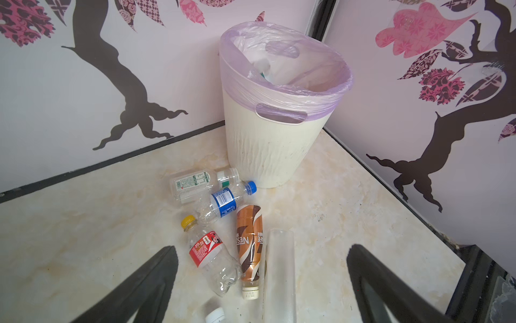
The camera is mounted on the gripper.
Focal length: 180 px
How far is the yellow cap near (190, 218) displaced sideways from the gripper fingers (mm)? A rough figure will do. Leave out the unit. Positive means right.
-148
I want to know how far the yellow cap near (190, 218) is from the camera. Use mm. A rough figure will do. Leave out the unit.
389
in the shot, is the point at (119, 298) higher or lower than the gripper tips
lower
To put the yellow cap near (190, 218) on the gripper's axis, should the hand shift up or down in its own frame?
down
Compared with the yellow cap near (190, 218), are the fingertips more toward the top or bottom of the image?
bottom
